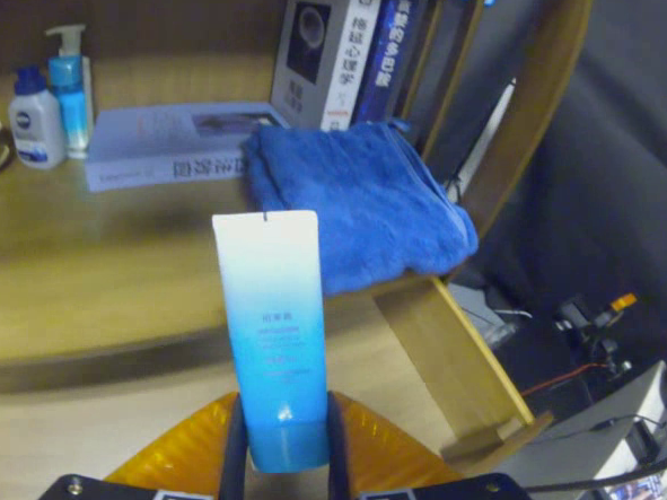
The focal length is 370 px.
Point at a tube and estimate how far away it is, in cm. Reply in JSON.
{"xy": [268, 251], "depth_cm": 12.1}
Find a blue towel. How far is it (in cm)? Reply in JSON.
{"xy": [349, 175], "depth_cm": 29.5}
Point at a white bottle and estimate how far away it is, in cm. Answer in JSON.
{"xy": [37, 126], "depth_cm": 28.7}
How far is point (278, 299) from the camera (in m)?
0.12
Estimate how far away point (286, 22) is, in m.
0.36
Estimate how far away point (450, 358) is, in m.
0.32
